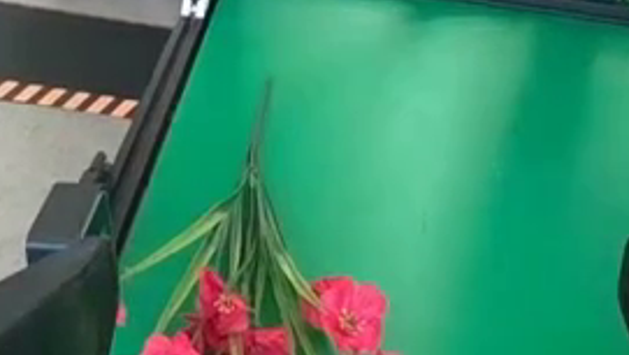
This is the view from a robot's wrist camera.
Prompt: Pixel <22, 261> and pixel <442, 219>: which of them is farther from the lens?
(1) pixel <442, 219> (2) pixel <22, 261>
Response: (2) pixel <22, 261>

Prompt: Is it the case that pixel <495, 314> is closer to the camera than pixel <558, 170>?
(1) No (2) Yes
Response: (2) Yes

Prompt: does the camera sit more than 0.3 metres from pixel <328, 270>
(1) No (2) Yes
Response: (2) Yes

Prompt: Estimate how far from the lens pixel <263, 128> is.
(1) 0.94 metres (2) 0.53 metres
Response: (2) 0.53 metres

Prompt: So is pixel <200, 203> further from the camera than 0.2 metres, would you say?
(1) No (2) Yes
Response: (2) Yes

